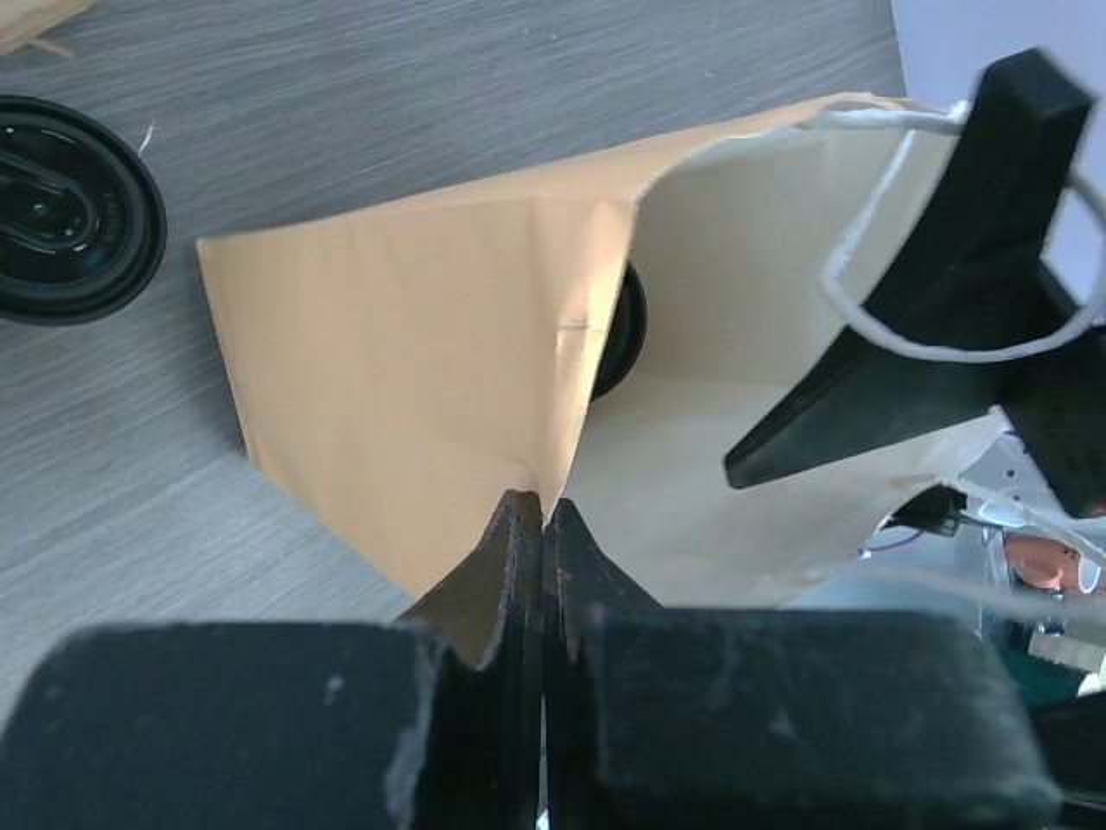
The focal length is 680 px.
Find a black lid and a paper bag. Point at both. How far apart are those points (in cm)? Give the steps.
Black lid: at (82, 211), depth ≈ 27.0 cm
Paper bag: at (412, 341), depth ≈ 17.5 cm
Gap in the image plane ≈ 16.6 cm
Depth gap = 27.0 - 17.5 = 9.5 cm
Straight-line distance = sqrt(gap in the image plane^2 + depth gap^2) = sqrt(16.6^2 + 9.5^2) = 19.1 cm
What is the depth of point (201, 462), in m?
0.338
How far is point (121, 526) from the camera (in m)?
0.320
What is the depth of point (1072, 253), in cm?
68.5
